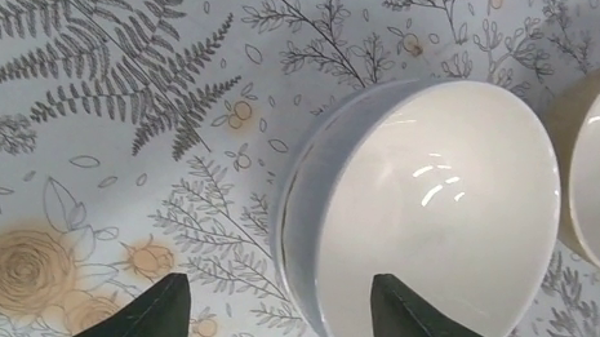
Which way, and how far, should the hand shift sideways to be centered on the white bowl at [420, 202] in mm? Just the number. Positive means right.
+63
Is the white bowl at [420, 202] beyond where the jaws end up after a 60mm advance along their pointing direction?
yes
